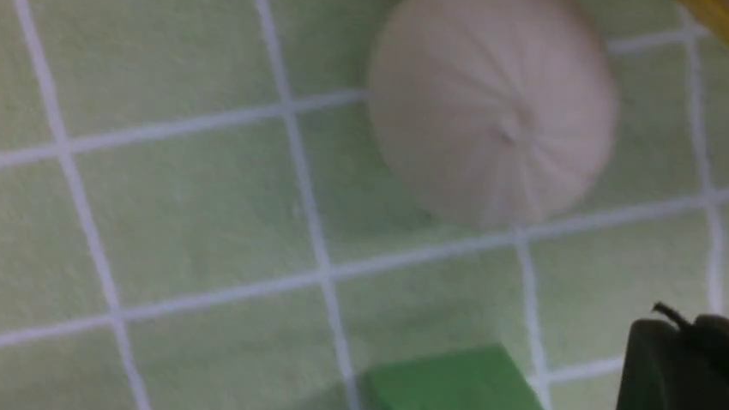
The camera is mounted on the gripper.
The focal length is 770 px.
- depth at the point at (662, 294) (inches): 7.7
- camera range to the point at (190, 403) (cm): 18.6
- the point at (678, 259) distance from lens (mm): 194
